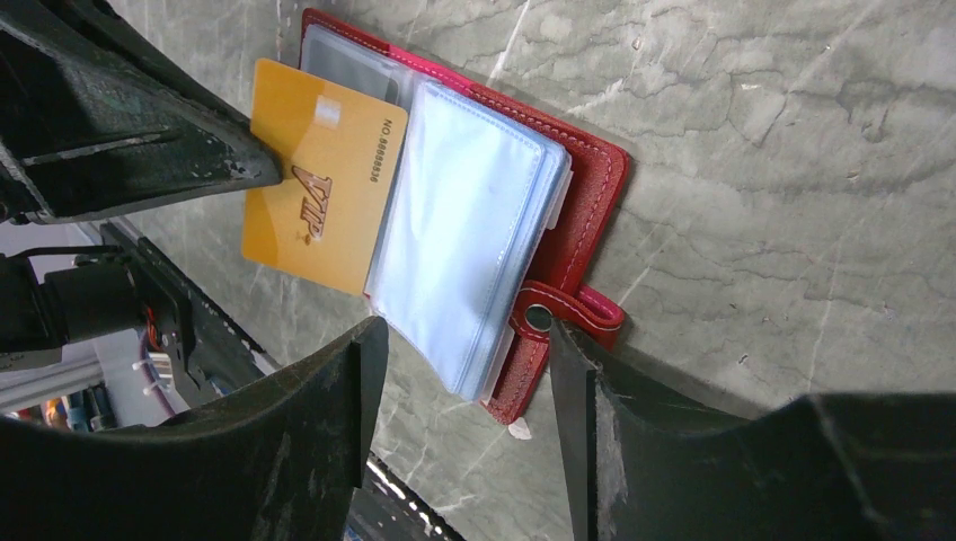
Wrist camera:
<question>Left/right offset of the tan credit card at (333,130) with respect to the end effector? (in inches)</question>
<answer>left: 1.9 in</answer>
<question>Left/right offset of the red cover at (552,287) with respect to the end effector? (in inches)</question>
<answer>right: 1.0 in</answer>
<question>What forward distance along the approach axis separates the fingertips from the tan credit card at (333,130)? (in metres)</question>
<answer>0.067 m</answer>
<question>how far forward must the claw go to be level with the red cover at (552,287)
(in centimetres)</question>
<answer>0.9 cm</answer>
